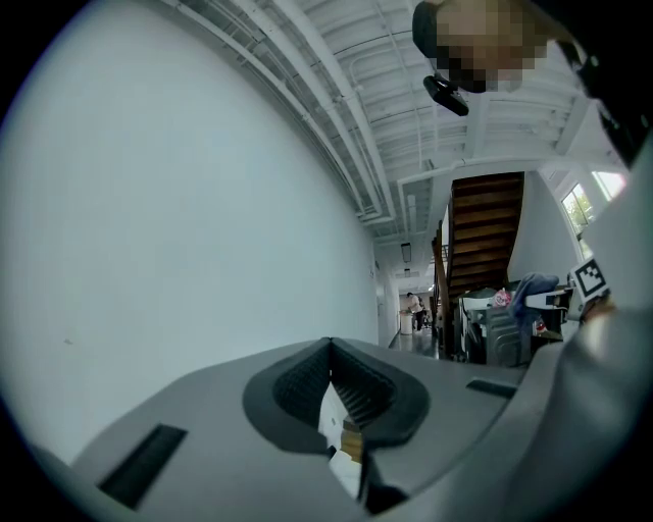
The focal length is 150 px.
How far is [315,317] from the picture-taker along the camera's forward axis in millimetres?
918

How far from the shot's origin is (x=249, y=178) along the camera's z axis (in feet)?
2.011

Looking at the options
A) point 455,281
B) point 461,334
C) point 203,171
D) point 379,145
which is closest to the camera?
point 203,171

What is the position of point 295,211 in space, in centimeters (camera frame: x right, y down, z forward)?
(-19.5, -30.4, 90.0)

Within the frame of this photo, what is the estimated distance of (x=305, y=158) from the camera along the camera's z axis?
1.093 metres

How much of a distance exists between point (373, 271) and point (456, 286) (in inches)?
72.05

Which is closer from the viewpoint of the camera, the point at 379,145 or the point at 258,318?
the point at 258,318

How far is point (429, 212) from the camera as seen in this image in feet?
6.991

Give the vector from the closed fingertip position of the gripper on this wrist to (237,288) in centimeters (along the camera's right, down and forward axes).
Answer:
(-33.9, 4.5, 40.4)

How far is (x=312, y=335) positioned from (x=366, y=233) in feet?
6.539

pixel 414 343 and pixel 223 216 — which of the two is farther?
pixel 414 343

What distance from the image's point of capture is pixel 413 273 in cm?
421.6

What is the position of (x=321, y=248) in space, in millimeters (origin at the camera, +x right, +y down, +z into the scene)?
(-41, -96, 1121)

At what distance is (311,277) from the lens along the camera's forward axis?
3.112ft

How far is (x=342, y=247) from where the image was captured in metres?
1.464

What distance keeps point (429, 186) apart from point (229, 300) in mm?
2539

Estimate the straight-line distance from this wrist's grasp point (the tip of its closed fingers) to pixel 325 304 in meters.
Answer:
0.970

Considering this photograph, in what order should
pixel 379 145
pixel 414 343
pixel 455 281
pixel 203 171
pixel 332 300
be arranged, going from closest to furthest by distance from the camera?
pixel 203 171
pixel 332 300
pixel 379 145
pixel 455 281
pixel 414 343

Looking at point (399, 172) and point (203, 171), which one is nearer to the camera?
point (203, 171)

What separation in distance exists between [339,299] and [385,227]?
204.0 cm

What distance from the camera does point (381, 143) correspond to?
138.1cm

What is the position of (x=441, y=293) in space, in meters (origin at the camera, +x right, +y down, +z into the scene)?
(2.235, 0.627, 2.590)

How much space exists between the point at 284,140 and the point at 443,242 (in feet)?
10.611

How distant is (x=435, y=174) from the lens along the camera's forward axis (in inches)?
53.44

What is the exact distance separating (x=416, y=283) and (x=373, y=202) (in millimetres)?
3533

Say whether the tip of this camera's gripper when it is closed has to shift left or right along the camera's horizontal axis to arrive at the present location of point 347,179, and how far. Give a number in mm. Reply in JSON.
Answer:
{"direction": "right", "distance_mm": 199}

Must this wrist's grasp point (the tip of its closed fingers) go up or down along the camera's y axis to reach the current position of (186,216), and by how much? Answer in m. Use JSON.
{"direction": "up", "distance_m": 0.195}
